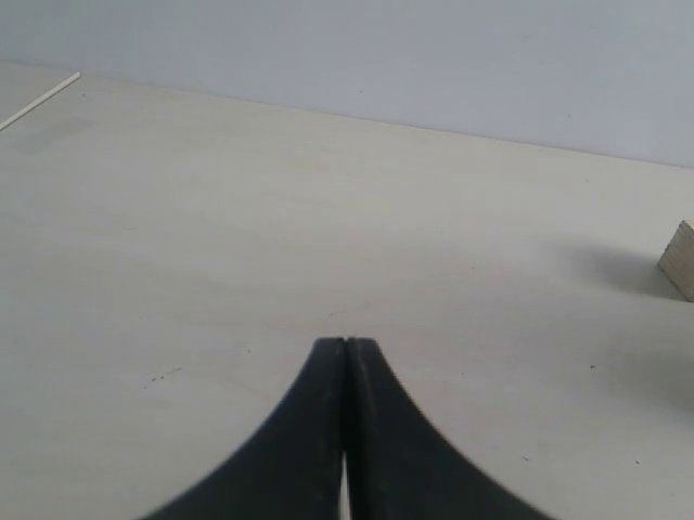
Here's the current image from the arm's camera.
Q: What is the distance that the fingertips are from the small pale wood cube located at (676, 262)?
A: 17.6 in
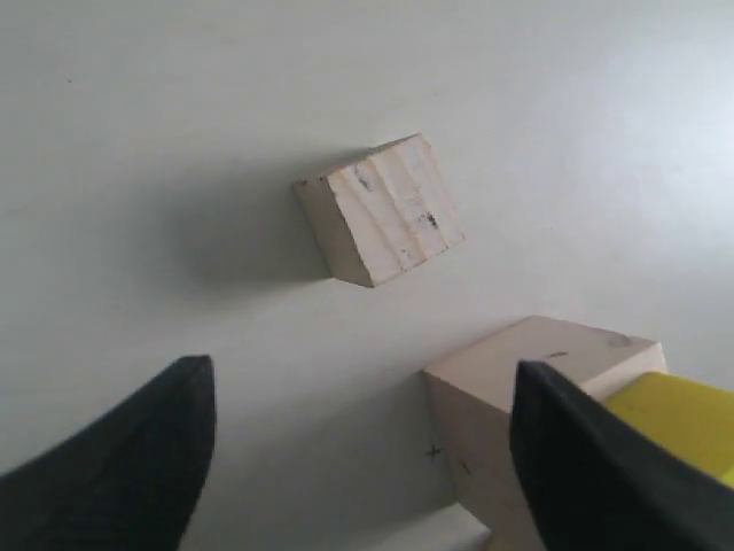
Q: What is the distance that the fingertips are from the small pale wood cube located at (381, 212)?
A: 4.7 in
